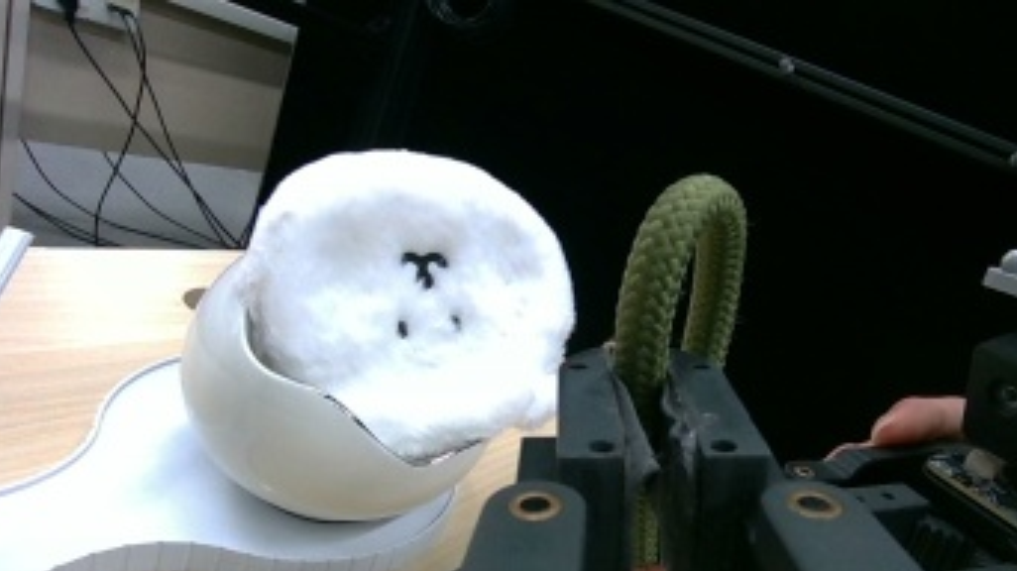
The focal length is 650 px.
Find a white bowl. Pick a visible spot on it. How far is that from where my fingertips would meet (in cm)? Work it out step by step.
Where the fingertips would meet: pixel (637, 399), depth ≈ 11.4 cm
White bowl: pixel (286, 432), depth ≈ 22.8 cm
Forward = object depth - fingertip depth = 22.8 - 11.4 = 11.4 cm
Right of the fingertips ≈ -11.4 cm
Down from the fingertips ≈ 1.9 cm
Total distance = √(forward² + right² + down²) = √(11.4² + (-11.4)² + 1.9²) = 16.2 cm
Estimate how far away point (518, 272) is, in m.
0.302
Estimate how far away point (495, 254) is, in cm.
29.5
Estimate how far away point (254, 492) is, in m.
0.258
